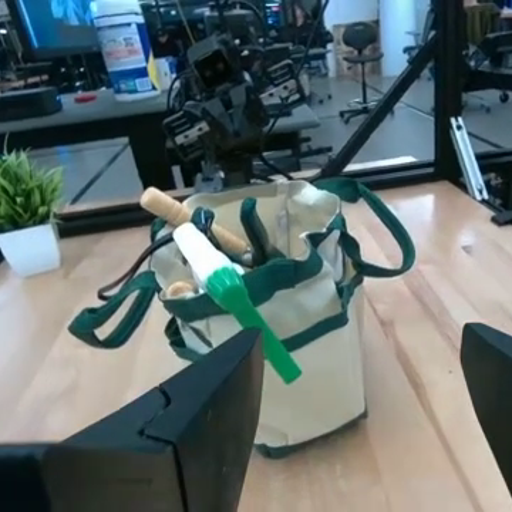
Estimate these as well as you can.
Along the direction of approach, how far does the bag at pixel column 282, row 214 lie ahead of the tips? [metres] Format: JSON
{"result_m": 0.292}
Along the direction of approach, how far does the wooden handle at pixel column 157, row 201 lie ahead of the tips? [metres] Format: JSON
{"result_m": 0.232}
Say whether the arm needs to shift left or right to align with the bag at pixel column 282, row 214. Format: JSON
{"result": "left"}
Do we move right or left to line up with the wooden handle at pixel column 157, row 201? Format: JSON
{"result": "left"}
